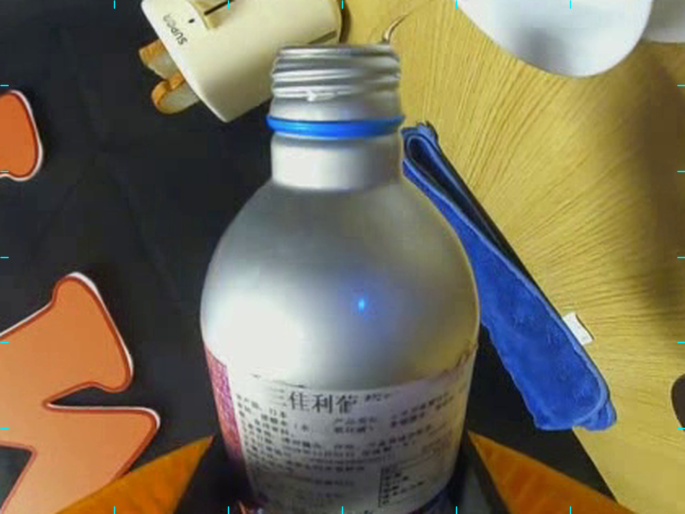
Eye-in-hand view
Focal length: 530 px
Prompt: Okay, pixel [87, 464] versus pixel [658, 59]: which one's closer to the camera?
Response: Pixel [658, 59].

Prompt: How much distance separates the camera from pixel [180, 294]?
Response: 51.2 cm.

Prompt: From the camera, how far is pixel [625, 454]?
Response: 38.8 cm.

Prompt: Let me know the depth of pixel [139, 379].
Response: 48.3 cm.

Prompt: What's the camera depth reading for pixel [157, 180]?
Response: 54.5 cm.

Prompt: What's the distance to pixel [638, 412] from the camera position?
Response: 32.7 cm.

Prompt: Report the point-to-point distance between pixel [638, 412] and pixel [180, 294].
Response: 43.5 cm.

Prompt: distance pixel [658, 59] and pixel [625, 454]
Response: 39.6 cm.

